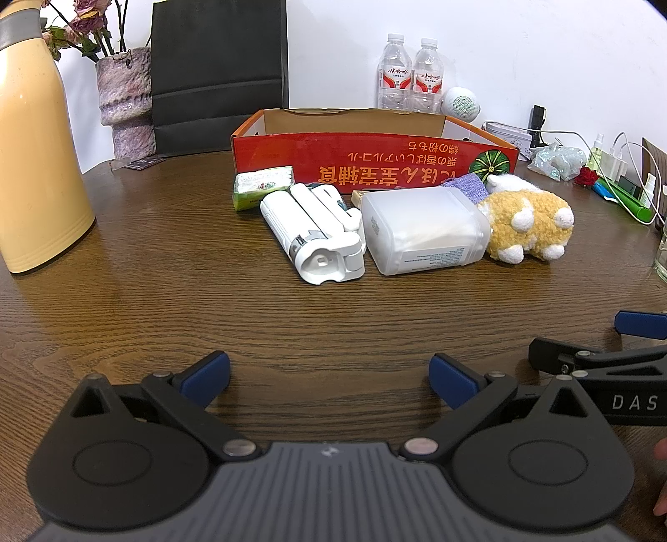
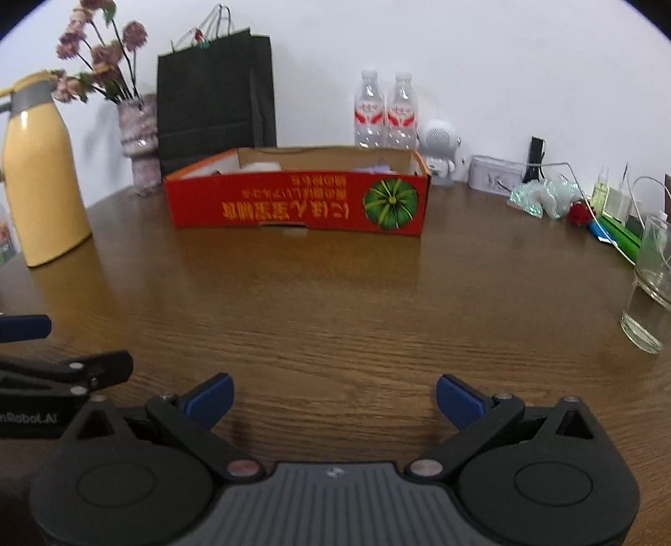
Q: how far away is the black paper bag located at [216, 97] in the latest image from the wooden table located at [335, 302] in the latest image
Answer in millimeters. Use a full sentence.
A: As the crow flies, the wooden table located at [335, 302] in the latest image to the black paper bag located at [216, 97] in the latest image is 528 mm.
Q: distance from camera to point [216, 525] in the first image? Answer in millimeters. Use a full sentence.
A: Relative to the camera, point [216, 525] in the first image sits at a depth of 36 mm.
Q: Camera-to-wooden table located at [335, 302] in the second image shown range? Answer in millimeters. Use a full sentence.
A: The distance between the lens and the wooden table located at [335, 302] in the second image shown is 238 mm.
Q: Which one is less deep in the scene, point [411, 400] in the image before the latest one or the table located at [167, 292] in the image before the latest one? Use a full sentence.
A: Point [411, 400] in the image before the latest one and the table located at [167, 292] in the image before the latest one differ in depth, and the closer of them is point [411, 400] in the image before the latest one.
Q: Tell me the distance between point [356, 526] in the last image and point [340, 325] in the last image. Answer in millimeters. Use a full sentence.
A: The distance from point [356, 526] in the last image to point [340, 325] in the last image is 179 mm.
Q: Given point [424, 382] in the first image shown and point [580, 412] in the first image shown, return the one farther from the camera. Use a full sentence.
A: Between point [424, 382] in the first image shown and point [580, 412] in the first image shown, the greater distance from the camera belongs to point [424, 382] in the first image shown.
